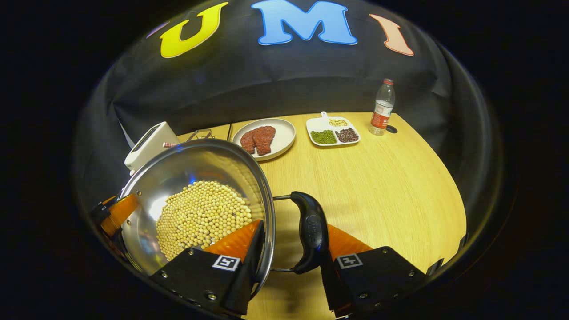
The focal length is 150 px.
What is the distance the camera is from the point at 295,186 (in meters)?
0.331

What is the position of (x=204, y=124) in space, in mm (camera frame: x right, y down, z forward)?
(-370, -201, 557)

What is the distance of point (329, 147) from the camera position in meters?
0.407

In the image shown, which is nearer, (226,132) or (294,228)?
(294,228)

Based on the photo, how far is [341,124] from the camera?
0.465m

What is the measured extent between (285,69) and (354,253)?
54.6 centimetres

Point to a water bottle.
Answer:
[381,109]

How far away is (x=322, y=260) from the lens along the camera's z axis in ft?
0.250

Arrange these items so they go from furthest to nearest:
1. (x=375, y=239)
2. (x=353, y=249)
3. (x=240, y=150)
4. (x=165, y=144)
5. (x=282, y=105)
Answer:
(x=282, y=105), (x=165, y=144), (x=375, y=239), (x=240, y=150), (x=353, y=249)

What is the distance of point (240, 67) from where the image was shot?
0.375m

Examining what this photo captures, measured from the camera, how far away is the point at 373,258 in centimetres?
5.4

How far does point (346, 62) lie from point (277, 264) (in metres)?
0.686

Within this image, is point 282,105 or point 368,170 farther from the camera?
point 282,105

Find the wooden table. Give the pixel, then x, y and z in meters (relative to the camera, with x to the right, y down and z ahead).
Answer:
(378,186), at (0.224, 0.064, 0.289)

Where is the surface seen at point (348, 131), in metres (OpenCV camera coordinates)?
(0.208, -0.120, 0.427)

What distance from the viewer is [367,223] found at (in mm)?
235

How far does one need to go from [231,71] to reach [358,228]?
635 millimetres

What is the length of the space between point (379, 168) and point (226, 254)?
0.391m

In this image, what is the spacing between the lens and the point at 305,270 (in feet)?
0.255
